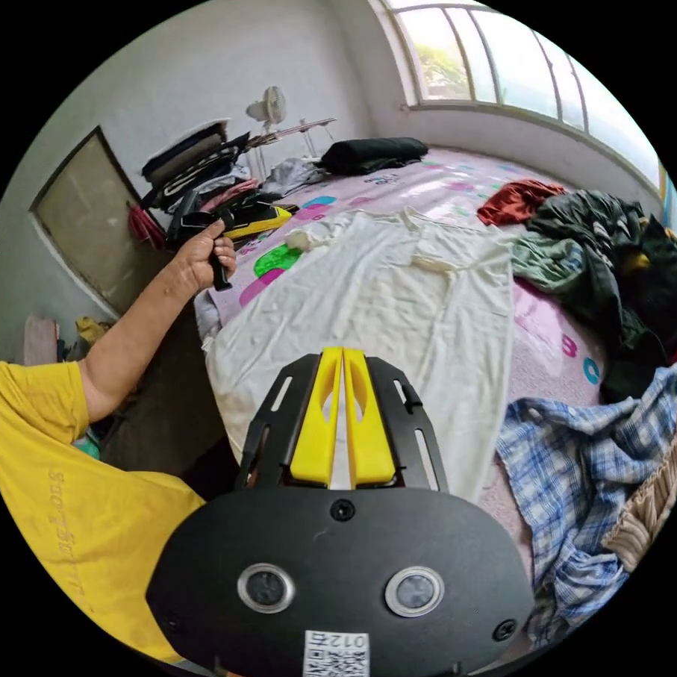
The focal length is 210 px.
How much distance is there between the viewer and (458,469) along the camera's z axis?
169 mm

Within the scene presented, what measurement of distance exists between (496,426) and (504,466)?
47 mm

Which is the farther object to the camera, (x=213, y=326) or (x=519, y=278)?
(x=213, y=326)

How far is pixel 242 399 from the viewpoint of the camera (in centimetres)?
27.3

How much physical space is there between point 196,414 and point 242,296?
48.42 inches

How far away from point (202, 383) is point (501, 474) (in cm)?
167.7

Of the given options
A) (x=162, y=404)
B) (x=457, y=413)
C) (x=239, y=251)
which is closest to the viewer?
(x=457, y=413)

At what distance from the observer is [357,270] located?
39.5 centimetres

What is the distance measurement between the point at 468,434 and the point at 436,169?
3.973 feet

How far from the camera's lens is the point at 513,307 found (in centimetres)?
27.1

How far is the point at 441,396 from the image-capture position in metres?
0.22

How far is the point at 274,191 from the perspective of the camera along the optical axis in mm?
968

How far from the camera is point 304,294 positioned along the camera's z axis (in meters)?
0.38

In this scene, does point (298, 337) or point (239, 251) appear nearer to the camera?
point (298, 337)

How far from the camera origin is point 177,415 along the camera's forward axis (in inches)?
47.56

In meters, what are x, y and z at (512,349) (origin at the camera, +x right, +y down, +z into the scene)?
(0.246, 0.013, 0.236)

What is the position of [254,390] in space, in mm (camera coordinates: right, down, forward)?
(-120, 72, 278)

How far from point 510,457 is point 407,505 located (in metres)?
0.22

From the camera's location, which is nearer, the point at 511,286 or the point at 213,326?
the point at 511,286

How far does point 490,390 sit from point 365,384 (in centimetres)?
21.3

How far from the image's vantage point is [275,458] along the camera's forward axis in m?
0.06

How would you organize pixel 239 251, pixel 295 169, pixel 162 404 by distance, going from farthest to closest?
pixel 162 404, pixel 295 169, pixel 239 251

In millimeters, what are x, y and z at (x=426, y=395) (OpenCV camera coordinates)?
(104, 66, 230)
